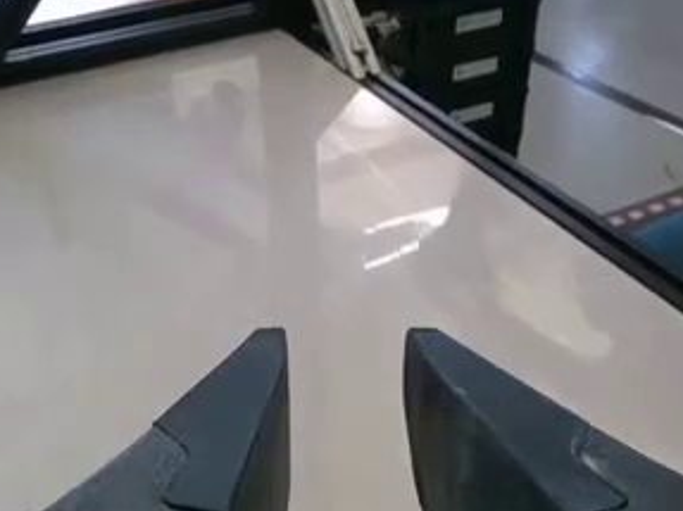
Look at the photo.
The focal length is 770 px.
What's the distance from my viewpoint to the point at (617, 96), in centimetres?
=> 268.6
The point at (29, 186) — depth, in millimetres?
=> 400
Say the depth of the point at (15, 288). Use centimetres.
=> 32.8
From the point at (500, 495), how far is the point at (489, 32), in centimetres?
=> 65.9
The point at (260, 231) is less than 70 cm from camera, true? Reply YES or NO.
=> YES
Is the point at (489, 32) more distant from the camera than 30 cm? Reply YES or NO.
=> YES
